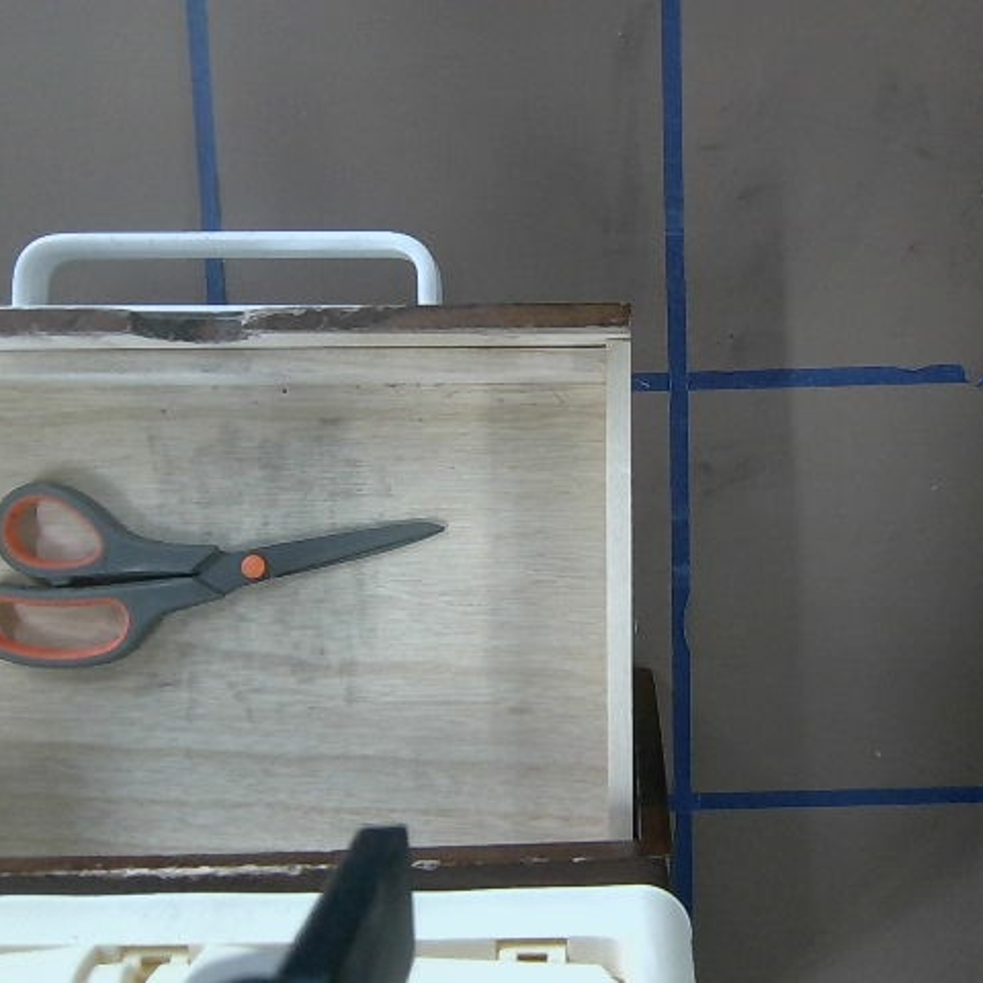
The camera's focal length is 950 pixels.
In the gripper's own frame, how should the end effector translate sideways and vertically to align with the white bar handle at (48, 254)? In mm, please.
237 mm left; 131 mm up.
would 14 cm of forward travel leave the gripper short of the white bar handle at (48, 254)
Yes.
